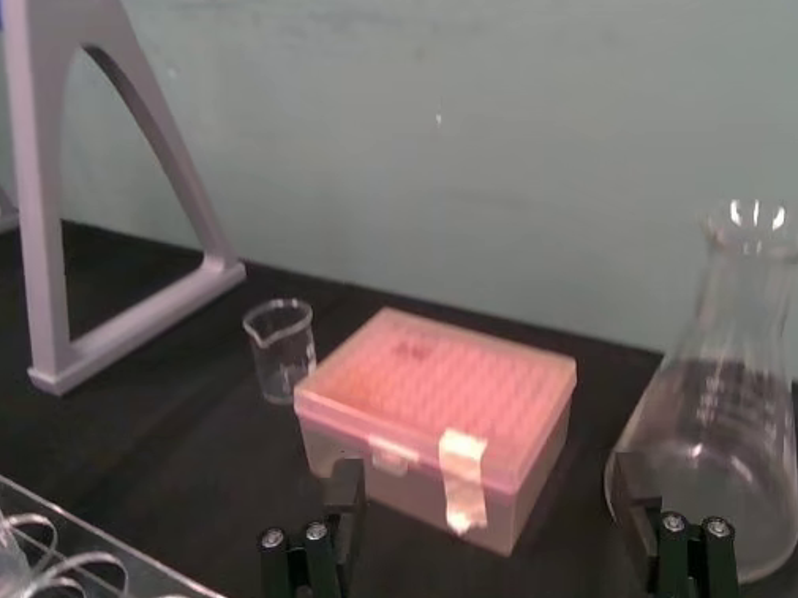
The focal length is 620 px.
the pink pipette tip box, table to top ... 5.6 cm
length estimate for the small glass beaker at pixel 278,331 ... 6.2 cm
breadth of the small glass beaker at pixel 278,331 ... 3.3 cm
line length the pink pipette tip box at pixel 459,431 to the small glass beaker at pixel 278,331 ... 15.0 cm
